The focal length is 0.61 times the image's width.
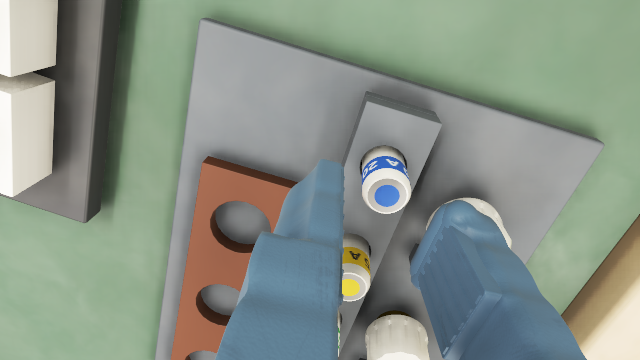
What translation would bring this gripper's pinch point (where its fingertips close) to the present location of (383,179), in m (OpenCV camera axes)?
(0.022, -0.008, 0.020)

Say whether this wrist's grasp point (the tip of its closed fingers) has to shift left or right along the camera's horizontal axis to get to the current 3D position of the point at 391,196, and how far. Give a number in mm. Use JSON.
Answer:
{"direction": "right", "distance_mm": 26}

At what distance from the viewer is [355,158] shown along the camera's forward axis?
0.200m

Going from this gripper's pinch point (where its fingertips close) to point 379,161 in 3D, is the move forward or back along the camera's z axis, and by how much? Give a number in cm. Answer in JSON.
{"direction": "forward", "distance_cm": 3.1}

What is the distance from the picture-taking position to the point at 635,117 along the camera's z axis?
209 mm

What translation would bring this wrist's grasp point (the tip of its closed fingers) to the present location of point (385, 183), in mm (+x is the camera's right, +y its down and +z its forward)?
(23, -7, 21)

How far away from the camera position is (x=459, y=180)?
22.3 cm

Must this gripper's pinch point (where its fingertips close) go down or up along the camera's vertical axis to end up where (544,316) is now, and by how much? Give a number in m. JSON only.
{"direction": "down", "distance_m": 0.026}

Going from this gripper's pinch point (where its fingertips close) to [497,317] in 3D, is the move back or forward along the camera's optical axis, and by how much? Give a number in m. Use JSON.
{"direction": "back", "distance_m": 0.047}

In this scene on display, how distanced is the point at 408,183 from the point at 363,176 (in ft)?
0.070

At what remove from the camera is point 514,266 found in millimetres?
115

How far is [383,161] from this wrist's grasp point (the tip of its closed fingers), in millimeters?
42

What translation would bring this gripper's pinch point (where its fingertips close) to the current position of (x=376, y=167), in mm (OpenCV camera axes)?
(20, -14, 27)

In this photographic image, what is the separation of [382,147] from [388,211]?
0.118 ft

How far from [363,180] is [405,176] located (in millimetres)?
19

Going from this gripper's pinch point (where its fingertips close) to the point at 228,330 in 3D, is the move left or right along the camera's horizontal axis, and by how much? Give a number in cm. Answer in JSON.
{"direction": "left", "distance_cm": 2.1}

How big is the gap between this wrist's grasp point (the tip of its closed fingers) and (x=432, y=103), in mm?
90

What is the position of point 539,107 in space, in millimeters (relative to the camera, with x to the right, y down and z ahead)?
(117, -39, 211)

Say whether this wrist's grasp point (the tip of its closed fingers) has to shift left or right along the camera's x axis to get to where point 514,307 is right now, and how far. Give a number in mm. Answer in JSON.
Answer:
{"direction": "right", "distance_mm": 44}

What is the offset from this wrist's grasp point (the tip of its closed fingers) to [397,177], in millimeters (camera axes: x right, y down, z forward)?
(28, -9, 20)
